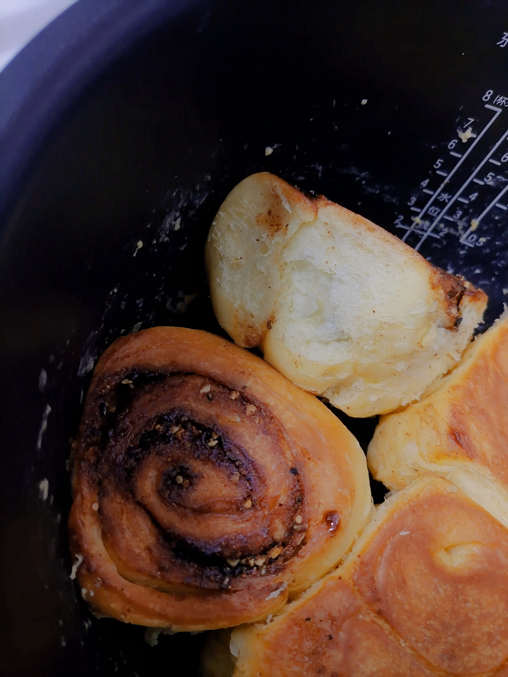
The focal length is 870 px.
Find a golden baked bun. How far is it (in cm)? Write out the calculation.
Location: (335, 299)
Endpoints: (213, 225), (451, 368)
Size in pixels = √((451 − 213)² + (368 − 225)²) = 278 px
Real size ≈ 7.4 cm
Depth = focal length × real size / size in pixels = 870 × 7.4 / 278 = 23.2 cm
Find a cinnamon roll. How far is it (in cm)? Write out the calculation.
Location: (205, 485)
Endpoints: (95, 368), (303, 589)
Size in pixels = √((303 − 95)² + (589 − 368)²) = 303 px
Real size ≈ 7.6 cm
Depth = focal length × real size / size in pixels = 870 × 7.6 / 303 = 21.8 cm
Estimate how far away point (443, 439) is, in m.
0.233
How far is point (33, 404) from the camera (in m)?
0.191
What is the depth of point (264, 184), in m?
0.228
